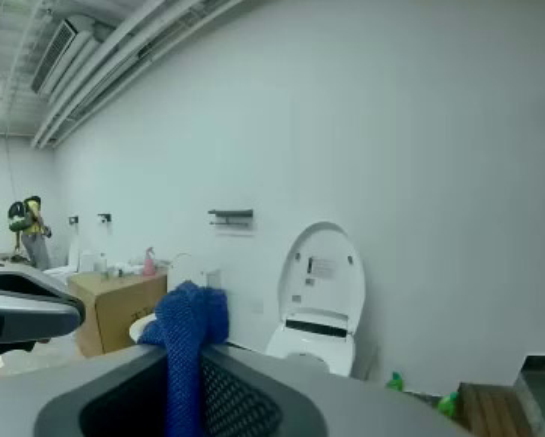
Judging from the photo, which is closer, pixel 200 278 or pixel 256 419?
pixel 256 419

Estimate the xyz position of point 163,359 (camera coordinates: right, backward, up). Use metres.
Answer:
(-0.040, -0.074, -0.058)

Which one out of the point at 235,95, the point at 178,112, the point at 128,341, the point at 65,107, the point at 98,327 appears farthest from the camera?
the point at 65,107

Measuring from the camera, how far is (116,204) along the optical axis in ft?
7.060

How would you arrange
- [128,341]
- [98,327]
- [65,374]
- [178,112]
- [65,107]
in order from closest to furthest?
[65,374] → [98,327] → [128,341] → [178,112] → [65,107]

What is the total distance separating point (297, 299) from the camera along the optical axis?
1.246 metres

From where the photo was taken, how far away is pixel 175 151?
175.5cm

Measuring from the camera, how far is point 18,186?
2.354 meters

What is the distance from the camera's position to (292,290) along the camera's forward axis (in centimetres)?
126.3

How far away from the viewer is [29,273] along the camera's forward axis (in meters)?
0.118

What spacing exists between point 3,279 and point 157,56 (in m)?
2.324

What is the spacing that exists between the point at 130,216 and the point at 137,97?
1.289 metres

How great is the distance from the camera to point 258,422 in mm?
62

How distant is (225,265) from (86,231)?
8.105ft

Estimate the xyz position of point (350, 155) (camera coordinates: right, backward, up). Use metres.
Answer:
(0.428, -1.280, 0.334)

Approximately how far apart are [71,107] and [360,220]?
3.378 m

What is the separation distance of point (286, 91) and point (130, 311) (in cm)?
172.6

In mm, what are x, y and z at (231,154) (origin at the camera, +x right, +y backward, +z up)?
(-271, -1555, 449)

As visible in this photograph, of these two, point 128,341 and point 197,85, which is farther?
point 197,85

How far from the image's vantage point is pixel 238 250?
1.563 m

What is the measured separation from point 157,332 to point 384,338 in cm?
145.7

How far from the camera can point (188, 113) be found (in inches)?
66.34
